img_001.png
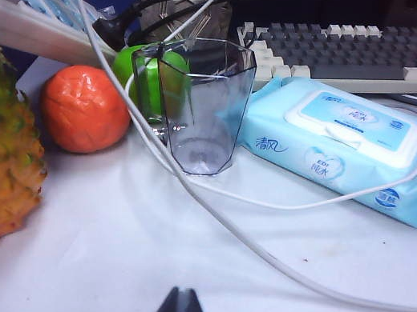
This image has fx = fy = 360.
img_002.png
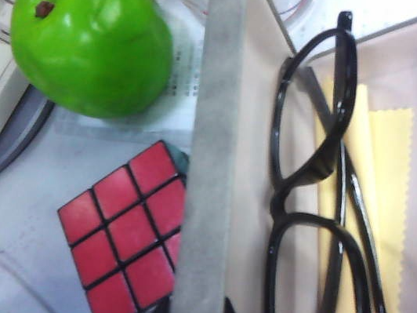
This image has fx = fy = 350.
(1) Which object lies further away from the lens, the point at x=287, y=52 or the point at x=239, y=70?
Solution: the point at x=287, y=52
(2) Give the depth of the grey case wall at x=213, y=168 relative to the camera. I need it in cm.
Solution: 9.3 cm
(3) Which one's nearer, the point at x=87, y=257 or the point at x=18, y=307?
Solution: the point at x=87, y=257
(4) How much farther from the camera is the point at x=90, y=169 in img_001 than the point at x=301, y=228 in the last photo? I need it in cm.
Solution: 20.6 cm
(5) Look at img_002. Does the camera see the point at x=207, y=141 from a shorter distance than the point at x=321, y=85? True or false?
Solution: true
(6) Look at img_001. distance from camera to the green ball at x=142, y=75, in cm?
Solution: 32.9 cm
